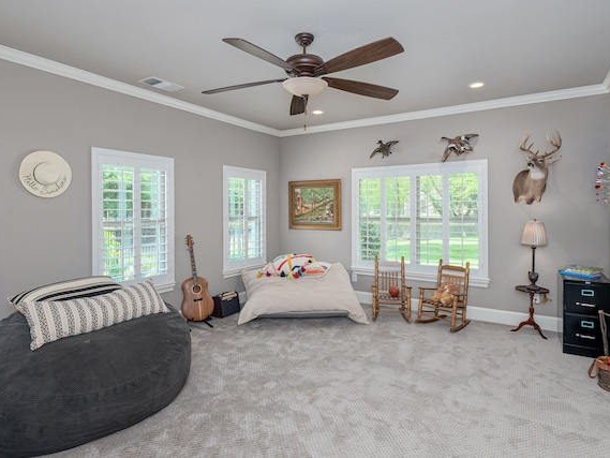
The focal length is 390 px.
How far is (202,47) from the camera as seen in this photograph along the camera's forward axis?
124 inches

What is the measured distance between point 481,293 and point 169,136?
429 cm

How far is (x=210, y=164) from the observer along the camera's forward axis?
17.0 ft

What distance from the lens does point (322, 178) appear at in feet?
19.9

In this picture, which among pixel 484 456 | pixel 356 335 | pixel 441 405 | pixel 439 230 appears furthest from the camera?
pixel 439 230

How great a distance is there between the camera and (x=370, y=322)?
482cm

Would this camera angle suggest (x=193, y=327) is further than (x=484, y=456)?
Yes

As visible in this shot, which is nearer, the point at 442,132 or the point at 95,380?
the point at 95,380

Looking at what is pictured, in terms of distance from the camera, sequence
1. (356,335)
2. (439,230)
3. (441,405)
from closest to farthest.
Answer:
(441,405) < (356,335) < (439,230)

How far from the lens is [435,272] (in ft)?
16.9

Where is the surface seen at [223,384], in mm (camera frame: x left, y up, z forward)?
(651, -1242, 3104)

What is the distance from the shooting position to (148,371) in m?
2.59

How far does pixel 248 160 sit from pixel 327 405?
12.9 ft

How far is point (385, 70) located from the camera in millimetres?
3616

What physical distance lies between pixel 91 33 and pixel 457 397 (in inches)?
151

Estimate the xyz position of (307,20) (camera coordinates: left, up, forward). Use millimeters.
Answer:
(-15, 1428, 2670)

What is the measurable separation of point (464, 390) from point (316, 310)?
1.94m

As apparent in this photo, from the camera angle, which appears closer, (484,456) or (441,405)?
(484,456)

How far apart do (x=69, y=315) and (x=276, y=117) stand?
144 inches

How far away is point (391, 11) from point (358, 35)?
0.37 metres

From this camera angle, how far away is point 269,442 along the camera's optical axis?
2341 millimetres

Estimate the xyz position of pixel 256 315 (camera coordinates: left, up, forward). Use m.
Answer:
(0.56, -1.01, 4.52)

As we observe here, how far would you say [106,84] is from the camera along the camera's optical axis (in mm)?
3902
